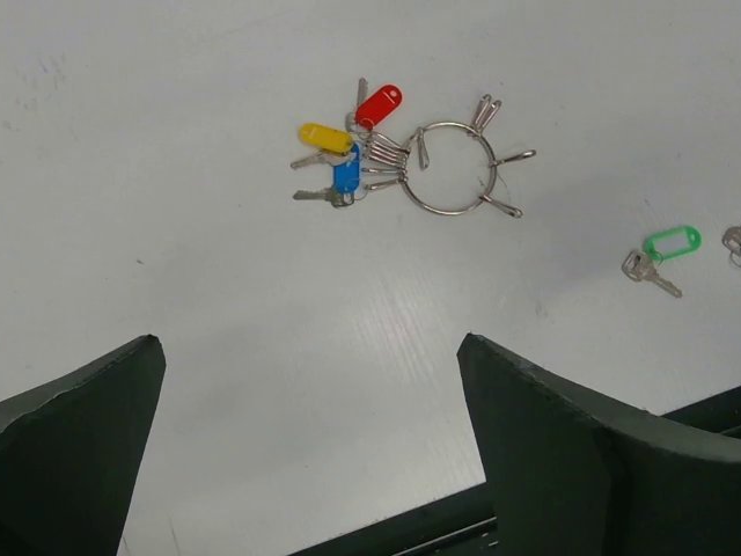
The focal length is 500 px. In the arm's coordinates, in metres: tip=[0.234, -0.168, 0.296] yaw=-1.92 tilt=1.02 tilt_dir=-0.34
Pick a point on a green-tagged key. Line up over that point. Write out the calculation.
Green-tagged key: pixel (675, 242)
Spot straight below the gripper: (325, 351)
Error right in the image ≈ 0.298 m
Error up in the image ≈ 0.091 m
Image right, in the arm's axes = (cos(yaw), sin(yaw)) = (cos(-1.92), sin(-1.92)) = (-0.342, -0.940)
Image up, in the arm's axes = (-sin(yaw), cos(yaw)) = (0.940, -0.342)
Move = error right * image right + error up * image up = 0.298 * (-0.342, -0.940) + 0.091 * (0.940, -0.342) = (-0.016, -0.311) m
Target = tip + move = (0.234, -0.168) + (-0.016, -0.311) = (0.218, -0.479) m
Distance to move = sqrt((-0.016)^2 + (-0.311)^2) = 0.311 m
Lined up already (within 0.02 m)? 0.311 >= 0.02, so no
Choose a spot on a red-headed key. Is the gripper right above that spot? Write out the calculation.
Red-headed key: pixel (382, 103)
Spot straight below the gripper: (325, 351)
Error right in the image ≈ 0.051 m
Error up in the image ≈ 0.217 m
Image right, in the arm's axes = (cos(yaw), sin(yaw)) = (cos(-1.92), sin(-1.92)) = (-0.342, -0.940)
Image up, in the arm's axes = (-sin(yaw), cos(yaw)) = (0.940, -0.342)
Move = error right * image right + error up * image up = 0.051 * (-0.342, -0.940) + 0.217 * (0.940, -0.342) = (0.187, -0.122) m
Target = tip + move = (0.234, -0.168) + (0.187, -0.122) = (0.421, -0.290) m
Distance to move = sqrt(0.187^2 + (-0.122)^2) = 0.223 m
Lined up (within 0.02 m)? 0.223 >= 0.02, so no
